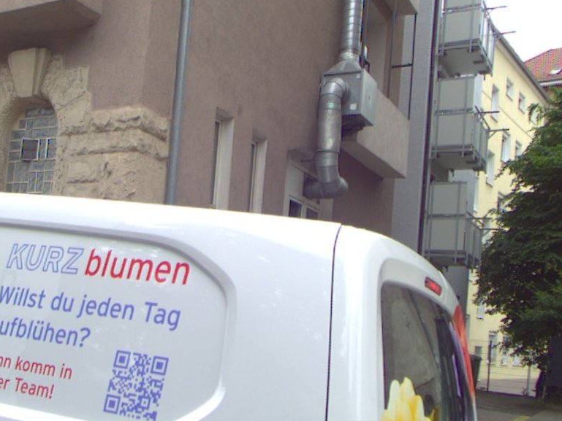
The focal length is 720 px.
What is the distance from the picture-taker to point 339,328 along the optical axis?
1.39 meters

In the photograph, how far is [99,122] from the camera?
778 centimetres

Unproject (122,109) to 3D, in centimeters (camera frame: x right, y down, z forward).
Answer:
(-172, -104, 775)

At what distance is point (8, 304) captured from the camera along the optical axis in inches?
75.9

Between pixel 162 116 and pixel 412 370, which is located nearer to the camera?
pixel 412 370

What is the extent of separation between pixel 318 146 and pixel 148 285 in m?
10.2

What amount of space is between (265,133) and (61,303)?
337 inches

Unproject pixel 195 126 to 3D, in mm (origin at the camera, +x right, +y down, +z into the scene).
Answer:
(-1033, -943, 8540)

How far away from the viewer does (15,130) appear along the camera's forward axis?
8703 mm

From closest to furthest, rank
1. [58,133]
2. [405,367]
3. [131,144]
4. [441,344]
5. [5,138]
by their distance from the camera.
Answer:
[405,367]
[441,344]
[131,144]
[58,133]
[5,138]

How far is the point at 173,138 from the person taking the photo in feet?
26.3

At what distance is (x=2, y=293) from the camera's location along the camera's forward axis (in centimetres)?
196

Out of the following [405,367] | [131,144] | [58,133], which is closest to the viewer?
[405,367]

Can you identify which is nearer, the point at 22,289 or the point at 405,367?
the point at 405,367

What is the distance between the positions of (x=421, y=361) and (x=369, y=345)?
48 cm

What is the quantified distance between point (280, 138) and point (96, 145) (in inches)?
139

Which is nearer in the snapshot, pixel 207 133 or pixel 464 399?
pixel 464 399

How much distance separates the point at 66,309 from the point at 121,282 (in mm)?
154

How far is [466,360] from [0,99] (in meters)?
7.76

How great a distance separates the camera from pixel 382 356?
1592 millimetres

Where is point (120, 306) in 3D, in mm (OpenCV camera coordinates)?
(-389, 222, 1692)

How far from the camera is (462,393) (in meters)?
2.18

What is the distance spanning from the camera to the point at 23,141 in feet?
28.0
